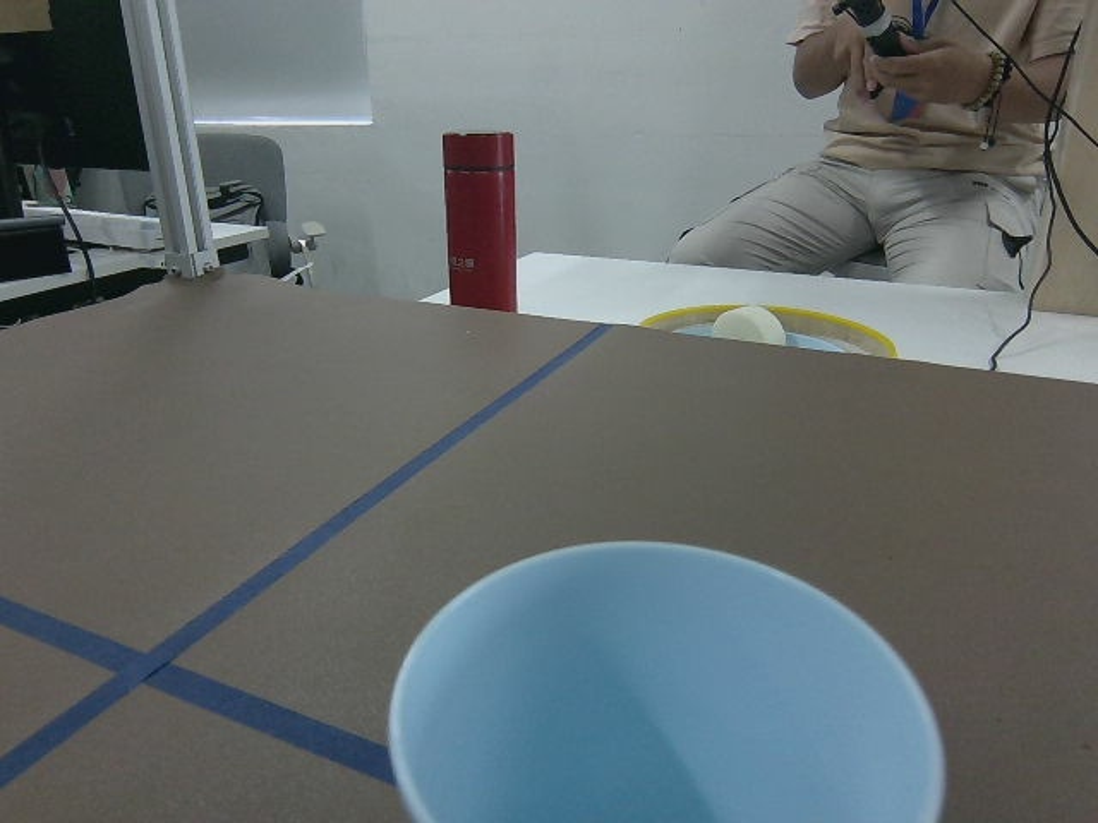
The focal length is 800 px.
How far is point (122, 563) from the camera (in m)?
0.300
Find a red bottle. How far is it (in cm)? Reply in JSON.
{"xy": [477, 162], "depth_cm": 68.5}
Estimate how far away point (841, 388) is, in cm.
46.1
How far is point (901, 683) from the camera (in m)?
0.124
